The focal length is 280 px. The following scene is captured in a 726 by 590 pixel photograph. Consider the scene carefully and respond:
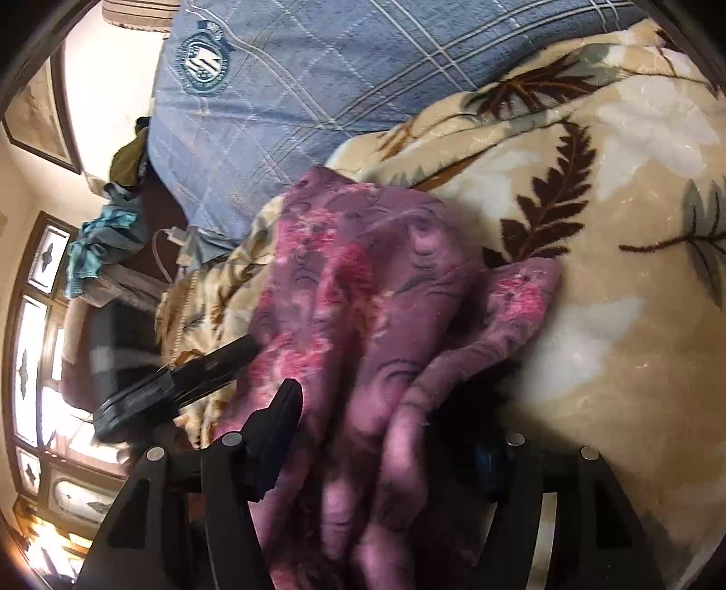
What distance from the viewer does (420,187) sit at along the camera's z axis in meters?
0.207

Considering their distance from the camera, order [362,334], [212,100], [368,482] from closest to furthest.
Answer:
[368,482]
[362,334]
[212,100]

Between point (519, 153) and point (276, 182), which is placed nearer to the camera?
point (519, 153)

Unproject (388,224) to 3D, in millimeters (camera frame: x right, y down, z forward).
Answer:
(9, -40, 125)

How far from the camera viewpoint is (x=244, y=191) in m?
0.443

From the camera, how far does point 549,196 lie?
0.116 m

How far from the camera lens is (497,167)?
0.493 feet

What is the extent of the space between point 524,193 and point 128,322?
321 mm

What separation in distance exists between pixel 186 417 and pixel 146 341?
1.261ft

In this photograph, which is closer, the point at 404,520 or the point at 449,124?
the point at 404,520

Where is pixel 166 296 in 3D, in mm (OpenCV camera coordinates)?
(-569, -41, 635)

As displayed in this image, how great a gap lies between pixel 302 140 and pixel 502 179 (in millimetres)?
269

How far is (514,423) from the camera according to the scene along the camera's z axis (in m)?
0.090

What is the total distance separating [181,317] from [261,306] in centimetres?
50.1

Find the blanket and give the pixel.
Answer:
[611,227]

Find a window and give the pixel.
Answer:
(31,362)

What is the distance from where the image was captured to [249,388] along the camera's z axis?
16.9 centimetres

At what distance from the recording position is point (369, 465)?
80 mm

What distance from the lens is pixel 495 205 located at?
143mm
